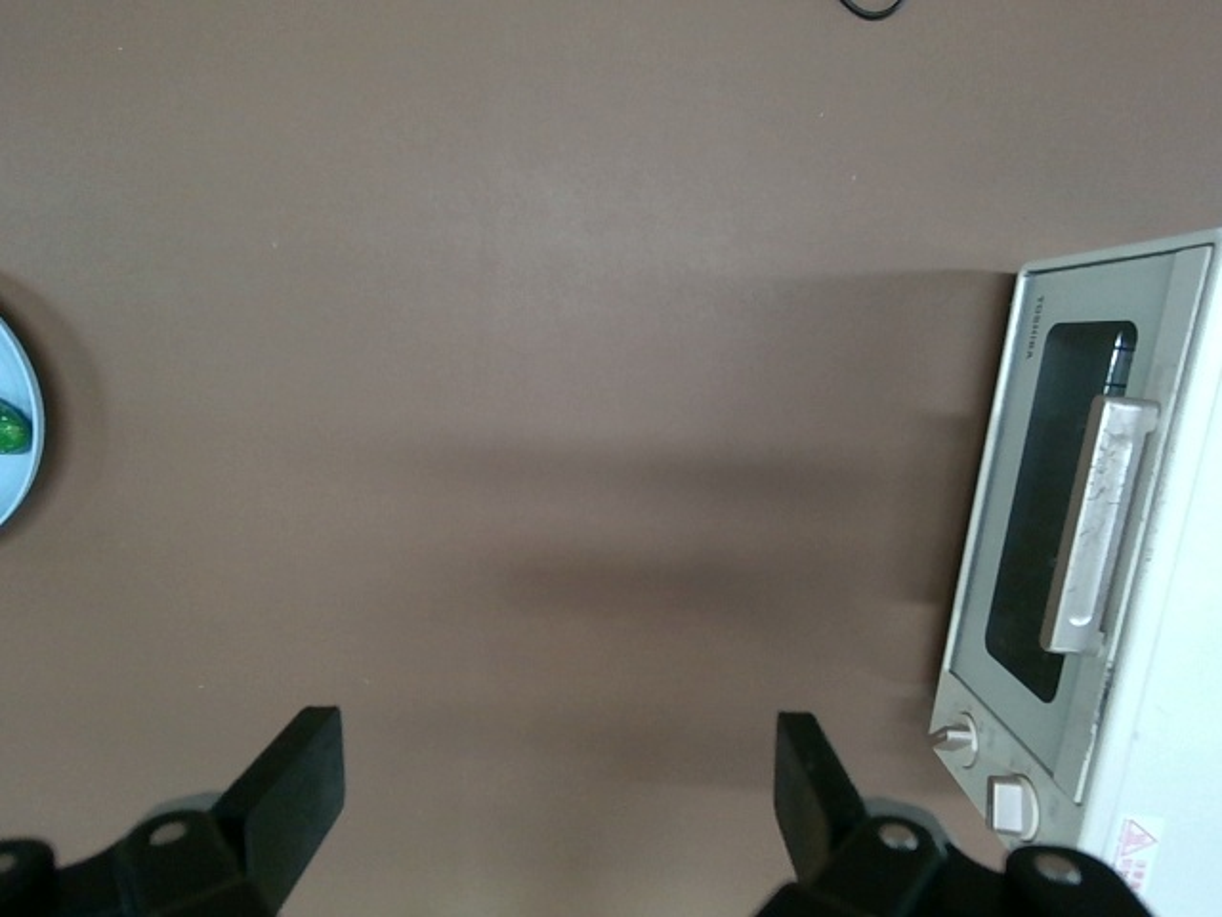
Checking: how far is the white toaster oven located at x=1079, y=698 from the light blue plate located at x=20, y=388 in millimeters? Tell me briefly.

It's about 730 millimeters.

